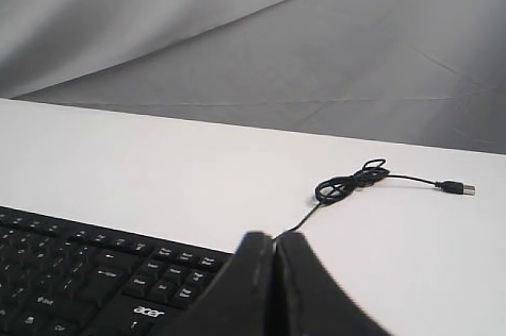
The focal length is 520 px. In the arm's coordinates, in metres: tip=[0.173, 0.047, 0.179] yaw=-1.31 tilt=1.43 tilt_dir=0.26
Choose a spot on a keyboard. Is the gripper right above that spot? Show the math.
Keyboard: at (55, 298)
Spot straight below the gripper: below the image
Error right in the image ≈ -0.150 m
Error up in the image ≈ 0.193 m
Image right, in the arm's axes = (cos(yaw), sin(yaw)) = (cos(-1.31), sin(-1.31)) = (0.258, -0.966)
Image up, in the arm's axes = (-sin(yaw), cos(yaw)) = (0.966, 0.258)
Move = error right × image right + error up × image up = -0.150 × (0.258, -0.966) + 0.193 × (0.966, 0.258) = (0.148, 0.195) m
Target = tip + move = (0.173, 0.047) + (0.148, 0.195) = (0.321, 0.242) m
Distance to move = √(0.148² + 0.195²) = 0.245 m
Lined up (within 0.02 m)? 0.245 ≥ 0.02, so no
